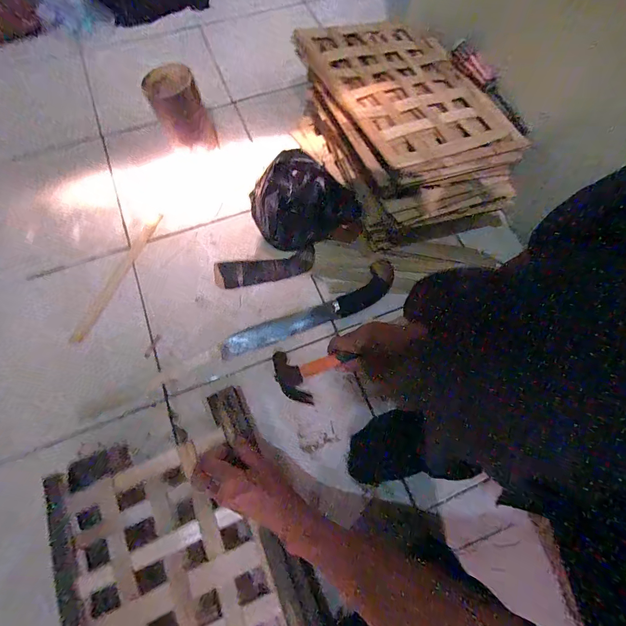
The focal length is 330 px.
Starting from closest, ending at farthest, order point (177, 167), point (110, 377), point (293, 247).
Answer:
point (110, 377)
point (293, 247)
point (177, 167)

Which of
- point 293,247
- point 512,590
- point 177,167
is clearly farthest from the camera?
point 177,167

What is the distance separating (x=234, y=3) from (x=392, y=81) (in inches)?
33.17

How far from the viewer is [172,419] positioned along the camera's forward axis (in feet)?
1.681

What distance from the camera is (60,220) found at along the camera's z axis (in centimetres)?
63.3

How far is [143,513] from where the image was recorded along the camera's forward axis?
1.401ft

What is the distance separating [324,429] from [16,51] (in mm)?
1093

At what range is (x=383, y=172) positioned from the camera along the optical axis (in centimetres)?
50.4

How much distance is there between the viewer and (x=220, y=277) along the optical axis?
57.7 centimetres

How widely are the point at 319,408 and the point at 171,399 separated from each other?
0.236 metres

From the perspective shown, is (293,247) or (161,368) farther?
(293,247)

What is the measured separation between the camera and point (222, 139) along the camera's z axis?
70.2 cm

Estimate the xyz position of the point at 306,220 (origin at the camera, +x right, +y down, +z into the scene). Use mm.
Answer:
(-11, -169, 612)

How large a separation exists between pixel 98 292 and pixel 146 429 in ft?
0.849

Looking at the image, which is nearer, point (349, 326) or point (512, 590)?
point (512, 590)

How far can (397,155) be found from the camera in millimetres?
496

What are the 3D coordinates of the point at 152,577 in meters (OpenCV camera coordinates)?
(-0.193, 0.318, 0.401)

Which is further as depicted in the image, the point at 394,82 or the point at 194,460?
the point at 394,82

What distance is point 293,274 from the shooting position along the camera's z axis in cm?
60.6

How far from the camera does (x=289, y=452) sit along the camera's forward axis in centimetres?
50.0

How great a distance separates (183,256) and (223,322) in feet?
0.487

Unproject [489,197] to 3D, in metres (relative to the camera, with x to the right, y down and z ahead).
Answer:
(0.301, -0.198, 0.570)

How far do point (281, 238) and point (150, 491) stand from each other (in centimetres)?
43.9
